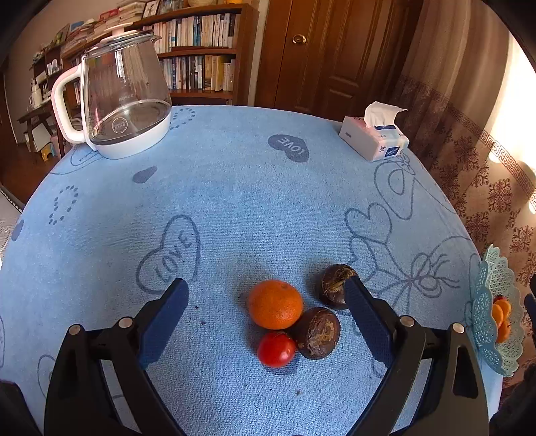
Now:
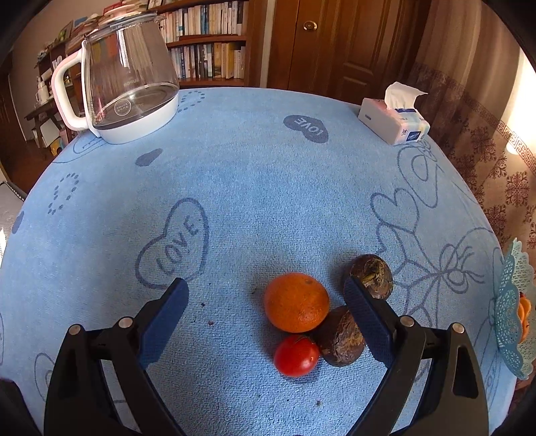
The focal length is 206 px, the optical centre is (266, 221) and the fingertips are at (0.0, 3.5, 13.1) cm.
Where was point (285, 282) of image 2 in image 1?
[264, 287]
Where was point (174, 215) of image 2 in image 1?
[169, 230]
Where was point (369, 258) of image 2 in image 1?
[339, 267]
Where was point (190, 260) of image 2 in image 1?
[184, 269]
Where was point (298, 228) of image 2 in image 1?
[278, 241]
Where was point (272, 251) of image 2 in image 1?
[255, 261]
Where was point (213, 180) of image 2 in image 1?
[204, 198]
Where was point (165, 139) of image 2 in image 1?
[159, 157]
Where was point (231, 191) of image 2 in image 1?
[220, 208]
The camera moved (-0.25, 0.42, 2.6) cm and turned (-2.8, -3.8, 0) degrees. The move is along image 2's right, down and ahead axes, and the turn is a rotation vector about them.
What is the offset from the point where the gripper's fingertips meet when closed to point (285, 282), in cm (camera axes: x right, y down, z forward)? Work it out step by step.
In image 1: (264, 287)
Lens distortion: small
Without the rotation = (264, 287) rotated by (2.8, 3.8, 0) degrees = (278, 276)
Disparity in x = 278 - 285 = -7 px, too small to triangulate
Depth ≈ 11.6 cm
Right of the camera = (x - centre x) * depth / focal length = (285 - 266) * 11.6 / 206 = 1.1 cm
Down from the camera = (y - centre y) * depth / focal length = (282 - 221) * 11.6 / 206 = 3.4 cm
From the fingertips = (right, down, depth) - fingertips = (1.1, 3.4, 11.6) - (0.0, 3.5, 13.1) = (1.1, -0.1, -1.5) cm
Between the fingers? yes
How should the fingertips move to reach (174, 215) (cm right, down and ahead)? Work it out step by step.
In image 1: (169, 230)
Lens distortion: too large to triangulate
Depth ≈ 16.6 cm
Right of the camera ≈ -8.0 cm
Down from the camera ≈ -0.5 cm
From the fingertips = (right, down, depth) - fingertips = (-8.0, -0.5, 16.6) - (0.0, 3.5, 13.1) = (-8.0, -4.0, 3.5) cm
Between the fingers? no
